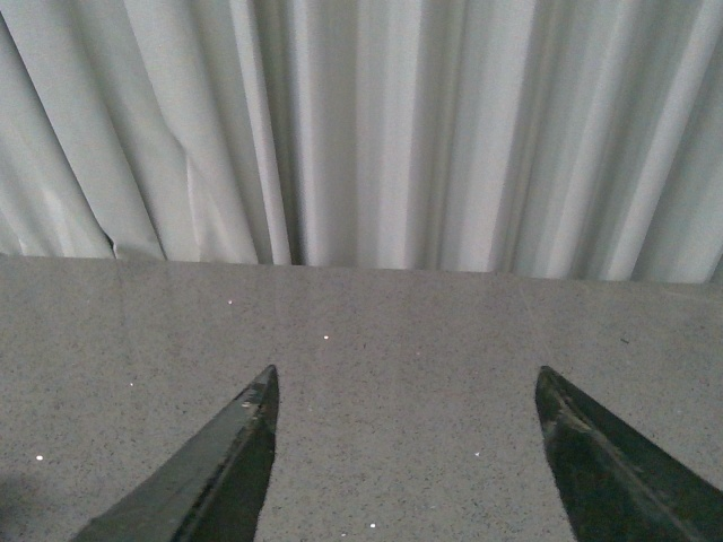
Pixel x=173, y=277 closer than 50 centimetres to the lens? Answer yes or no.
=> no
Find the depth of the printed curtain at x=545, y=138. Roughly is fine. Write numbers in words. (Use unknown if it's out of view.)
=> unknown
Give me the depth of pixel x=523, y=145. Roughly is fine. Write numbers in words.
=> sixty-three centimetres
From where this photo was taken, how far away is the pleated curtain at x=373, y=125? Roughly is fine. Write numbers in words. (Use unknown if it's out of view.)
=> sixty-four centimetres
